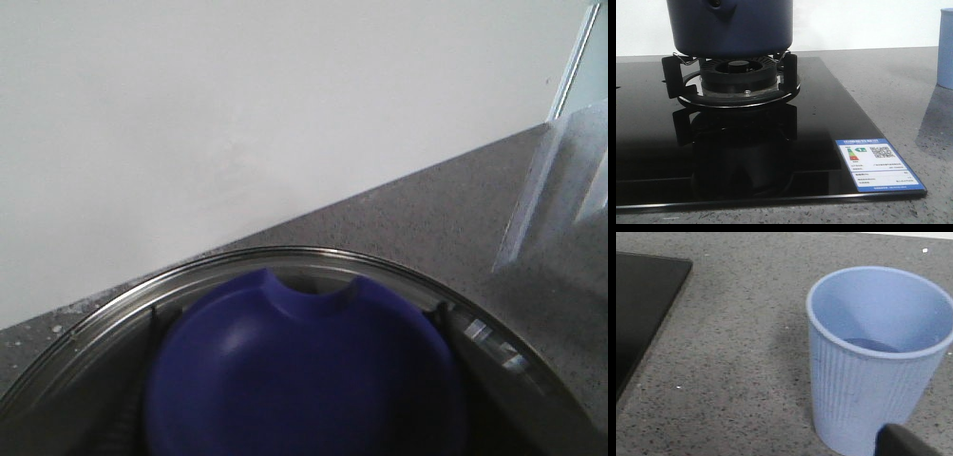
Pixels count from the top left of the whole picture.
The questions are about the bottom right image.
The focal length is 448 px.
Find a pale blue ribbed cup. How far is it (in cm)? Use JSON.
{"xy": [882, 355], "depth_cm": 22.2}
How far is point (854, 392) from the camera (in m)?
0.249
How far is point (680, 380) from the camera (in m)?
0.354
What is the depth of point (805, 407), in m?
0.333
